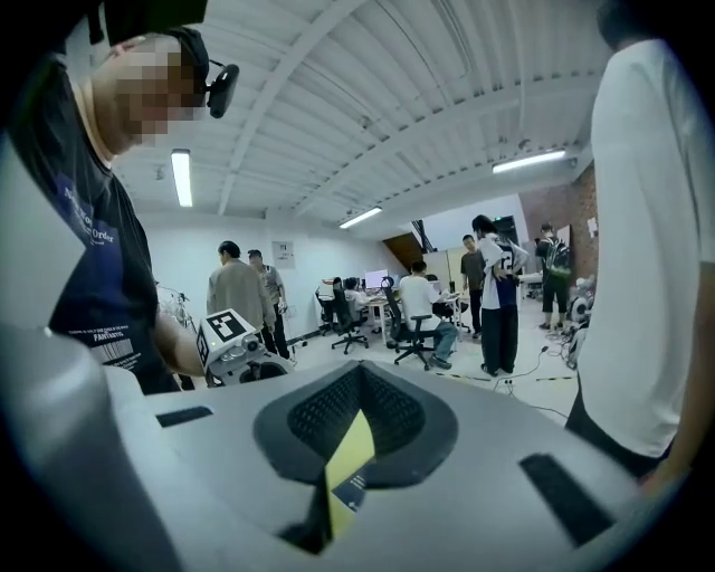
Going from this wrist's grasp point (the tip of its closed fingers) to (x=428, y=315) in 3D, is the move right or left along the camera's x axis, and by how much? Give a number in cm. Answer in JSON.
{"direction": "right", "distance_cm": 78.3}

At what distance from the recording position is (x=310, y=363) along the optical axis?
2366 mm

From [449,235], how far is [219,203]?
7.103 m

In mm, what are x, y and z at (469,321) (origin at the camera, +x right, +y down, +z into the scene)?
(2207, 834, 2999)

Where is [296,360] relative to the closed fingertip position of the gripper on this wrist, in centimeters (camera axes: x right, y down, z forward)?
(-102.9, 126.4, 240.4)

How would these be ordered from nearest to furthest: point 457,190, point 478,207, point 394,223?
point 457,190 < point 394,223 < point 478,207

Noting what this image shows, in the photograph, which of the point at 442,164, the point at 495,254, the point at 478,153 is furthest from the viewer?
the point at 442,164

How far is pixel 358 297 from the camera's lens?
9.294ft

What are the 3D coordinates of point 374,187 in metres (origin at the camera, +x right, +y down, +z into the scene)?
(0.301, -1.893, 3.187)

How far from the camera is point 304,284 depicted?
376.0 cm

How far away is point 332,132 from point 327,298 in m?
2.306

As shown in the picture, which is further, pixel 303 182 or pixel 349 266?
pixel 349 266

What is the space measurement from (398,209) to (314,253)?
7.809 ft

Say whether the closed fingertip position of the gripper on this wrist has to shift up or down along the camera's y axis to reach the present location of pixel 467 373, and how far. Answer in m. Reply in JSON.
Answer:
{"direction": "down", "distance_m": 0.960}

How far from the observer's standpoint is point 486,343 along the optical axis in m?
1.348

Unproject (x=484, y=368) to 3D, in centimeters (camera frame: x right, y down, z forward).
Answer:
(133.1, 94.8, 144.6)

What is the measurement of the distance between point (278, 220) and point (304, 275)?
54.03 inches

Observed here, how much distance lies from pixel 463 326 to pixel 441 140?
3036mm

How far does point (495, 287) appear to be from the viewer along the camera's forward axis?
127.9 cm

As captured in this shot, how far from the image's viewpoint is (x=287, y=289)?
3437mm

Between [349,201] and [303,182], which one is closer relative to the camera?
[303,182]

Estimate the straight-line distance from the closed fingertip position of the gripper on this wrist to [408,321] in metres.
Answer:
2.011

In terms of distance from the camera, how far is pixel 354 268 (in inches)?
197.41

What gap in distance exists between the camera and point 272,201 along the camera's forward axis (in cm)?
310.2

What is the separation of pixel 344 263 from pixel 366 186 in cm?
223.6

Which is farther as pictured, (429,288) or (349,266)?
(349,266)

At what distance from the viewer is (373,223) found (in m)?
4.673
